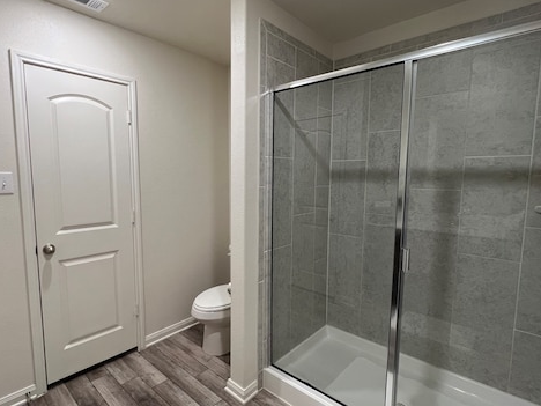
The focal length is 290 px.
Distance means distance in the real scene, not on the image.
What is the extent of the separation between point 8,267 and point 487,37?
2.55 metres

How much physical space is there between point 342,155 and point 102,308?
2083 millimetres

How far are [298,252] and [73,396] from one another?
1.70 metres

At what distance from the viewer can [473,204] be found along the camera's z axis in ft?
5.98

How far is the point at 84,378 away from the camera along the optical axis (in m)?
1.86

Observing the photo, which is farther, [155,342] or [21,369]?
[155,342]

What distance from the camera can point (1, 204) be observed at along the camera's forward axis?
1490 millimetres

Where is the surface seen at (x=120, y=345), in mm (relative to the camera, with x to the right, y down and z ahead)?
(-1119, 1059, 2077)

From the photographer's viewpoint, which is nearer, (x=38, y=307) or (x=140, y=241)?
(x=38, y=307)

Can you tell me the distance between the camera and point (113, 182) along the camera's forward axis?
194cm

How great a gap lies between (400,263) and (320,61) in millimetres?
1568

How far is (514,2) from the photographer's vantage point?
5.48 ft

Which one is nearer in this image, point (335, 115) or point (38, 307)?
point (38, 307)

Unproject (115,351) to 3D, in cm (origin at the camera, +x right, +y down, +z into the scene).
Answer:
(-115, 109, 205)

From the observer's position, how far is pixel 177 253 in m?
2.41

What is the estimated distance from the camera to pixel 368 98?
2.11 meters

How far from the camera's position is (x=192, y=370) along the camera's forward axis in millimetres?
1995

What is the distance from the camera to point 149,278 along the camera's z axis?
2.22m

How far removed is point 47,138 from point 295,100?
151 cm

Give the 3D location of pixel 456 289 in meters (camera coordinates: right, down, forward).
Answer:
(1.17, 0.55, 1.91)

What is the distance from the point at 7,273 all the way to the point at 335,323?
2243 mm
